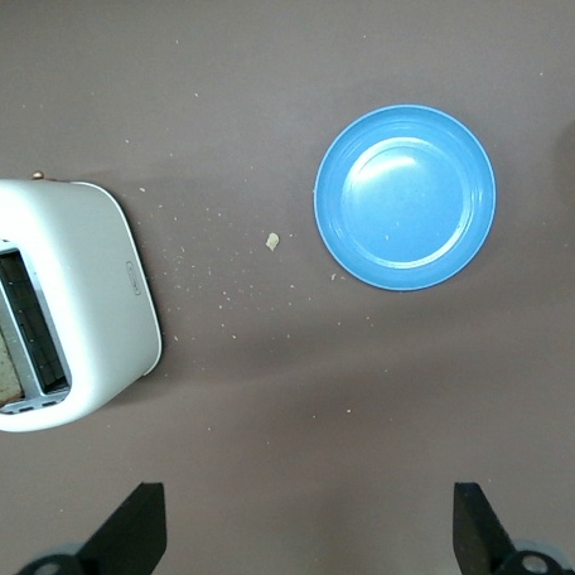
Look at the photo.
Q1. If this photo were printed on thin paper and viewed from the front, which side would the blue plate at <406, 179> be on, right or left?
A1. right

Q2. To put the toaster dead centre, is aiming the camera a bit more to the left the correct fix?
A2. yes

